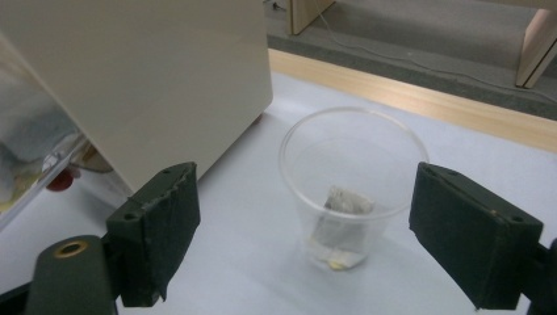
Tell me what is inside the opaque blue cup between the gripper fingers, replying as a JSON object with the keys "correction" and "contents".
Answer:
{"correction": "The cup is clear and see-through, not opaque blue.", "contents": "a small greyish packet that looks like a tea bag, with a bit of yellow near the bottom"}
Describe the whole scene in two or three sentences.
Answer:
A clear plastic cup with what looks like a tea bag inside stands on a white surface, between two dark gripper fingers. A large pale, flat-sided object is at the upper left, with part of a clear container holding some items beside it at the left edge. Beyond the wood-coloured edge of the surface, a grey floor and wooden furniture legs are visible.
From where the camera stands, is the teabag at pixel (342, 219) or the spot at pixel (430, 72) closer?
Answer:
teabag at pixel (342, 219)
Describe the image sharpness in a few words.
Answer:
Somewhat soft and slightly blurry.
